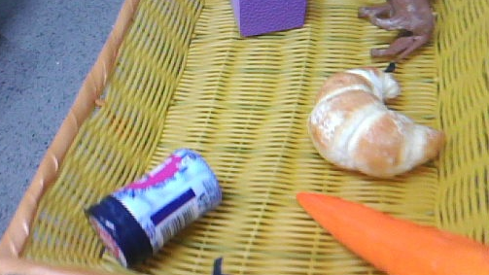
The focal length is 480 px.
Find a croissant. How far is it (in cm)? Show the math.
Pixel: (357, 133)
Endpoints: (326, 80), (406, 170)
Size in the image = √((406 - 326)² + (170 - 80)²) = 120 px
Physical size ≈ 8.8 cm
Depth = focal length · physical size / size in the image = 480 · 8.8 / 120 = 35.2 cm
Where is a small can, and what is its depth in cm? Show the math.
Pixel: (139, 216)
Endpoints: (103, 242), (212, 171)
Size in the image = √((212 - 103)² + (242 - 171)²) = 130 px
Physical size ≈ 8.2 cm
Depth = focal length · physical size / size in the image = 480 · 8.2 / 130 = 30.3 cm
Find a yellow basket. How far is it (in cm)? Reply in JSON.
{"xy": [176, 82], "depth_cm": 42.7}
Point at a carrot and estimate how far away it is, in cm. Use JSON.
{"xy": [454, 271], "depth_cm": 23.4}
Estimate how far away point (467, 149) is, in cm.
32.7
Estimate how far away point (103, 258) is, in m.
0.32
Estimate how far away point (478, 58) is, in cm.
35.0
